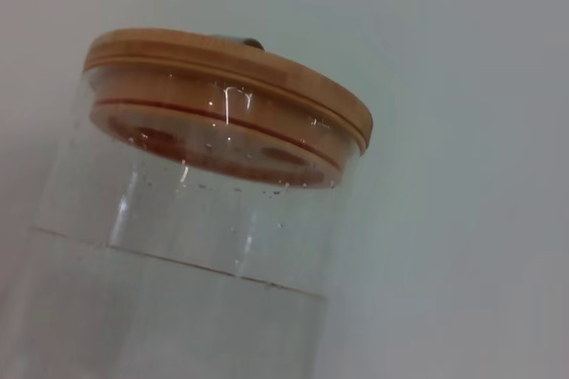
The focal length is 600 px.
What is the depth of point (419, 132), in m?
0.427
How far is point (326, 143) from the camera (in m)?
0.270
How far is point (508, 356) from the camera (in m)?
0.417
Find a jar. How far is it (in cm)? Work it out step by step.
Location: (184, 233)
Opposite edges: (44, 190), (327, 260)
Size in the image = √((327 - 44)² + (260 - 190)²) = 292 px
True size ≈ 18.4 cm
Depth = focal length · true size / size in the image = 600 · 18.4 / 292 = 37.8 cm
